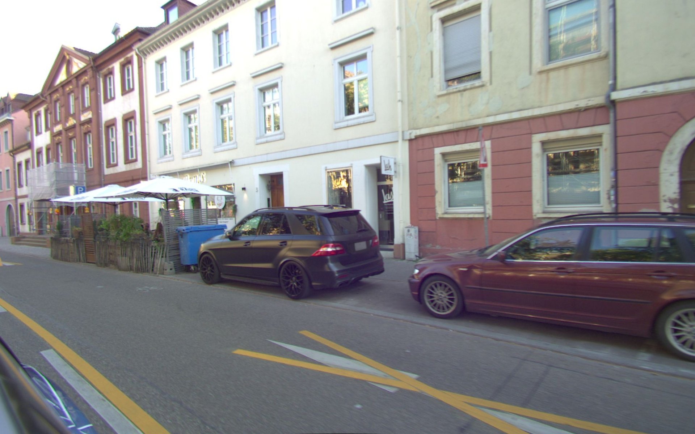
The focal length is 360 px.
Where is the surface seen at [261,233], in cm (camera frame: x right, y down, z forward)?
(-165, 34, 737)

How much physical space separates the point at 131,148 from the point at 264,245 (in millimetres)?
17905

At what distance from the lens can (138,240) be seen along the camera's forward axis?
11.0 m

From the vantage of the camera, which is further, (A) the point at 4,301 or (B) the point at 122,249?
(B) the point at 122,249

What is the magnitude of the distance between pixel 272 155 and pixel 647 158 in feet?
35.8

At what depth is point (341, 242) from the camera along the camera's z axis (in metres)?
6.59

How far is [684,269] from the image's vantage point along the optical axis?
3634 millimetres

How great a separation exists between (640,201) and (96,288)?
38.8ft

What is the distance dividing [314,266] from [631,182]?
6415mm

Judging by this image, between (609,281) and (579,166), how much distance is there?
9.19 metres

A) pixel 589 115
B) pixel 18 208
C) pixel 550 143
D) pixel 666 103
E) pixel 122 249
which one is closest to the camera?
pixel 666 103

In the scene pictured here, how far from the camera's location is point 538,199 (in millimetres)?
8356

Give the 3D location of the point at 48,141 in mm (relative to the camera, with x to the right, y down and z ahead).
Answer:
(-23192, -5697, 28497)

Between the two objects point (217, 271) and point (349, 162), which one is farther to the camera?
point (349, 162)

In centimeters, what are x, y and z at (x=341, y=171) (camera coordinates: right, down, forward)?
(-4, -151, 1271)

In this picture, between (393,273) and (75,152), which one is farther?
(75,152)

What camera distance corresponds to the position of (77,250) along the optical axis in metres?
14.0

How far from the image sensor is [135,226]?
10.9m

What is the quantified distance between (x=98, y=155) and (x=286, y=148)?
1603 cm

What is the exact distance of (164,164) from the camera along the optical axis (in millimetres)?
18369

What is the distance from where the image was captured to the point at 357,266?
6522mm

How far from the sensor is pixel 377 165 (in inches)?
459

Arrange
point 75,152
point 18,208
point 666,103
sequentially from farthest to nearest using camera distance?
point 18,208 > point 75,152 > point 666,103
